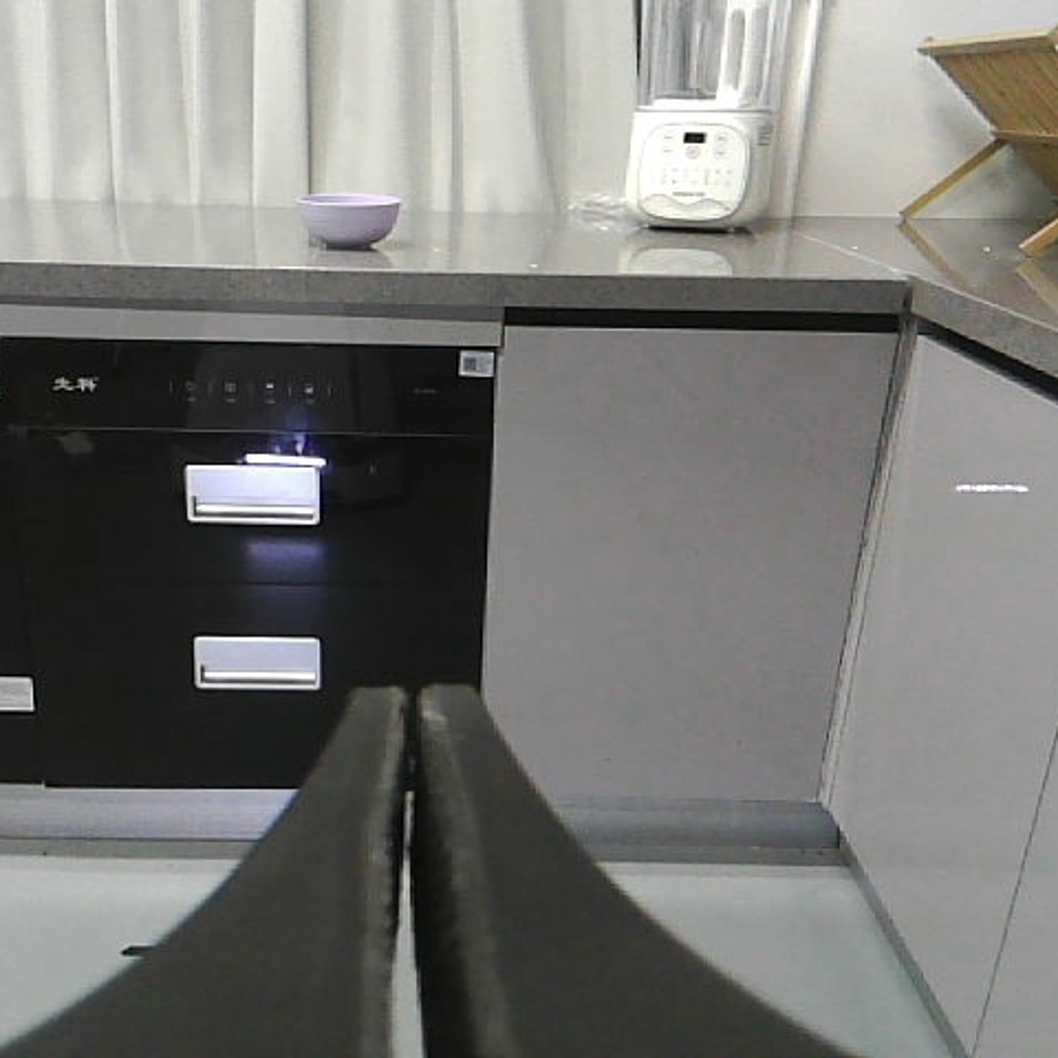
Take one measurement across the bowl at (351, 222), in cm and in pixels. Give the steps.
Real span ~ 11.4 cm
Endpoints: (303, 222), (395, 222)
Apparent span = 395 - 303 = 92 px
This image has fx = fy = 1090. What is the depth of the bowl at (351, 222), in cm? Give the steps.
Depth = focal length * real span / apparent span = 1090 * 11.4 / 92 = 135.1 cm
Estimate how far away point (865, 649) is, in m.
1.351
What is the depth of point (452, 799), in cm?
9.1
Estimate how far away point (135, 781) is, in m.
1.494
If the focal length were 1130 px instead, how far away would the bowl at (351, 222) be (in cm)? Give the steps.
Depth = focal length * real span / apparent span = 1130 * 11.4 / 92 = 140.0 cm
